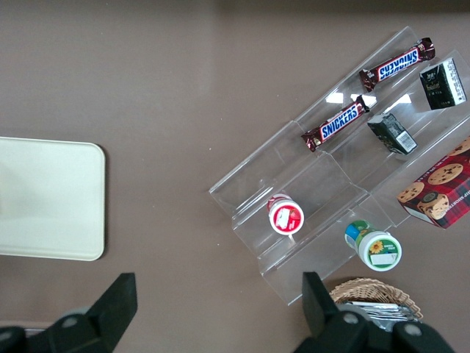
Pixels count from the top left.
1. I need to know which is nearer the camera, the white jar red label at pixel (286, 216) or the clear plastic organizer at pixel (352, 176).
white jar red label
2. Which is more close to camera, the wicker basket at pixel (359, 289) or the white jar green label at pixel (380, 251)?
white jar green label
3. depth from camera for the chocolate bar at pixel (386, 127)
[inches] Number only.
18.9
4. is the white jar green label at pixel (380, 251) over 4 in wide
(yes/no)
No.
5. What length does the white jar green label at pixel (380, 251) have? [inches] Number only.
3.1
